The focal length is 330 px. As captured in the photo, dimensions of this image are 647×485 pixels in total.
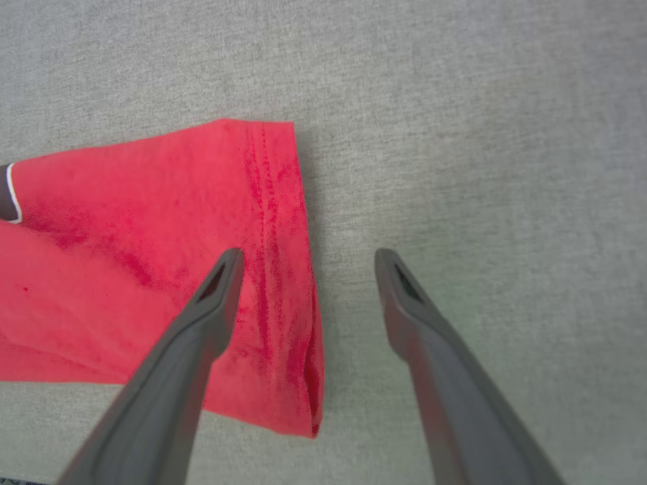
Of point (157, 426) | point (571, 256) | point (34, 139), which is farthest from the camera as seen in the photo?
point (34, 139)

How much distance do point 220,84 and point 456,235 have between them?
0.12m

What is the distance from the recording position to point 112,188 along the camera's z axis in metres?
0.15

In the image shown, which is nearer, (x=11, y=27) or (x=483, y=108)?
(x=483, y=108)

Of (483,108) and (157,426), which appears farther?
(483,108)

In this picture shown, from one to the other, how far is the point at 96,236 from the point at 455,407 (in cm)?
16.5

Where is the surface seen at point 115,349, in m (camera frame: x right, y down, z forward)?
(-0.097, 0.050, 0.148)

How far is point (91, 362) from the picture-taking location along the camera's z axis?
153 mm

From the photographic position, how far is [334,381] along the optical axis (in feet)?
0.47

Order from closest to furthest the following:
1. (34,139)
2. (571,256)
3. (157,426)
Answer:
(157,426) < (571,256) < (34,139)

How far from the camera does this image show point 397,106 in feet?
0.45

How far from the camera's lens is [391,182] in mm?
138

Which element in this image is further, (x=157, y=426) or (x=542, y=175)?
(x=542, y=175)

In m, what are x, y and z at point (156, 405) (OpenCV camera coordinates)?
(-0.031, 0.030, 0.059)

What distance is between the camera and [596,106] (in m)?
0.13

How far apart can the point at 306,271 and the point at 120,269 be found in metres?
0.09

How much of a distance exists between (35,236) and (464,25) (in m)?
0.22

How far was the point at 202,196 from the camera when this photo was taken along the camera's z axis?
143 millimetres

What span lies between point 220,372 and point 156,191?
0.09m

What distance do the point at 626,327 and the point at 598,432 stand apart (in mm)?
43

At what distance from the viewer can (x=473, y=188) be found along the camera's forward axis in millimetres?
134

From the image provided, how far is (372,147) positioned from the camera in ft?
0.46

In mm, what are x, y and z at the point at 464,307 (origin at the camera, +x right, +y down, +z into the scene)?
(56, 26, 136)
